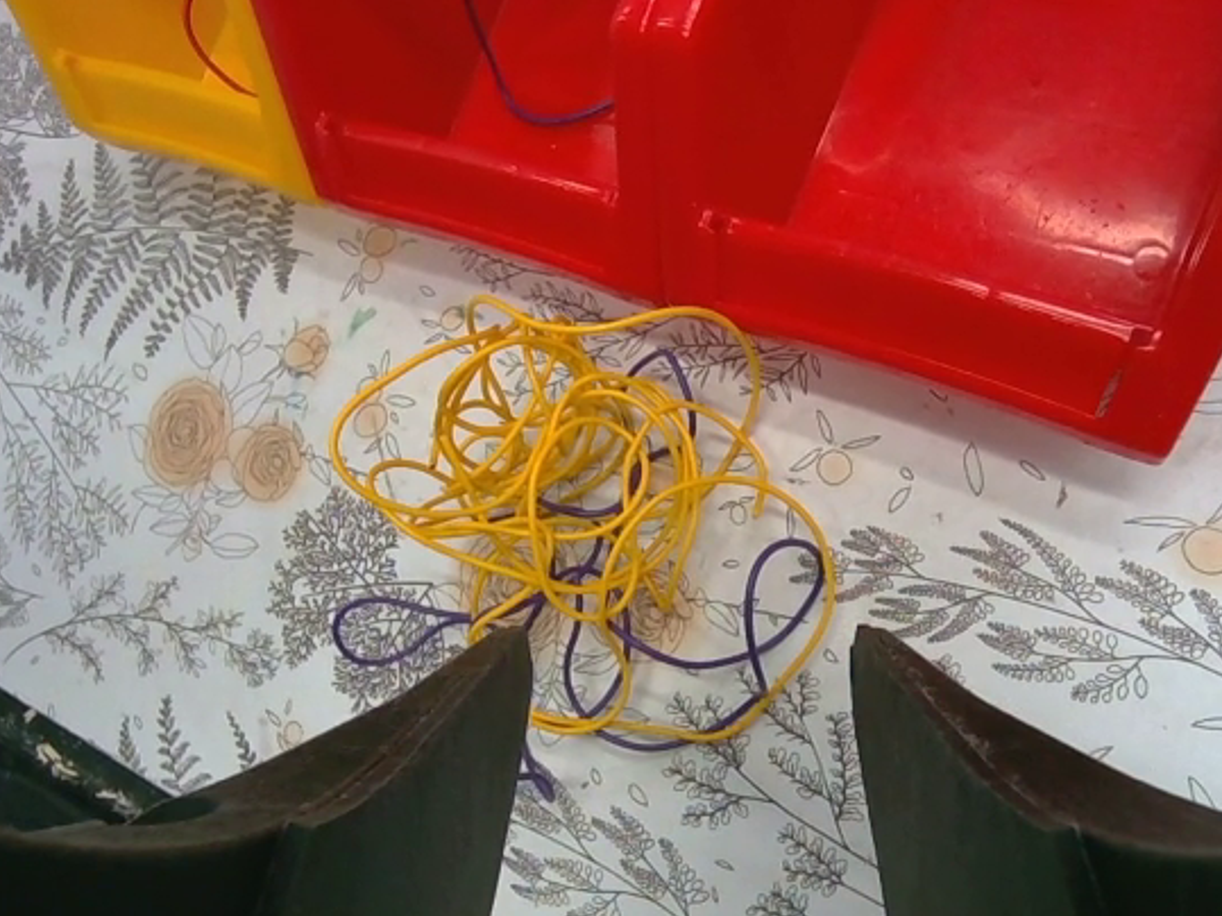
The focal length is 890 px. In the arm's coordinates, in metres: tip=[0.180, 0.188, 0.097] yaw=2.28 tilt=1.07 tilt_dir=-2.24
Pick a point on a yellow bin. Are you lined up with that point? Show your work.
Yellow bin: at (130, 78)
Spot straight below the gripper: (801, 662)
Offset right in the image ≈ -0.199 m
Offset up in the image ≈ 0.181 m
Image right, in the arm's axes = (cos(yaw), sin(yaw)) = (cos(2.28), sin(2.28)) = (-0.651, 0.759)
Image up, in the arm's axes = (-sin(yaw), cos(yaw)) = (-0.759, -0.651)
Move = offset right × image right + offset up × image up = -0.199 × (-0.651, 0.759) + 0.181 × (-0.759, -0.651) = (-0.008, -0.269) m
Goal = tip + move = (0.180, 0.188) + (-0.008, -0.269) = (0.172, -0.081) m
Distance to move = √((-0.008)² + (-0.269)²) = 0.269 m
Lined up (within 0.02 m)? 0.269 ≥ 0.02, so no
